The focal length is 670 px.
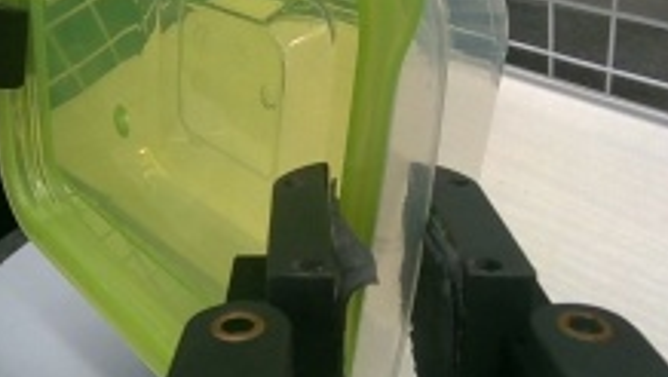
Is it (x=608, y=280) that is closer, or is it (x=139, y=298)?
(x=139, y=298)

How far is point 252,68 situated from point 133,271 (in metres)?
0.069

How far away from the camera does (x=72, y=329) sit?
0.502m

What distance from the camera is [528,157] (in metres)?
0.254

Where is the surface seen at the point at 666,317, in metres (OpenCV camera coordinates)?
(0.099, 0.038, 0.200)

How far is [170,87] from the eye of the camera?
6.81 inches

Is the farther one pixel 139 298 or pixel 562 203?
pixel 562 203

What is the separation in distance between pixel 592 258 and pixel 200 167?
5.13 inches

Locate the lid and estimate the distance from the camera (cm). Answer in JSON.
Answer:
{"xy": [188, 78], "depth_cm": 17.0}

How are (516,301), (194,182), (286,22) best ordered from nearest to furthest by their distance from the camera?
(516,301) < (286,22) < (194,182)

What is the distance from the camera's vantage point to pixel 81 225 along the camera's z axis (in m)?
0.194

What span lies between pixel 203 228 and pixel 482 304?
117mm

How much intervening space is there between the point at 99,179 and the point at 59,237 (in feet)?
0.070

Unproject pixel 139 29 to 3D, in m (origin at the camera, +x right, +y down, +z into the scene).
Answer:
(-0.050, -0.041, 0.171)

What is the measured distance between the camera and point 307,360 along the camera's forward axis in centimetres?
7.4

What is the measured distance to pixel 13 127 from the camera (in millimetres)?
193

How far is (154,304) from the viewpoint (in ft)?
0.587

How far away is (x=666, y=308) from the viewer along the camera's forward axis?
0.202 metres
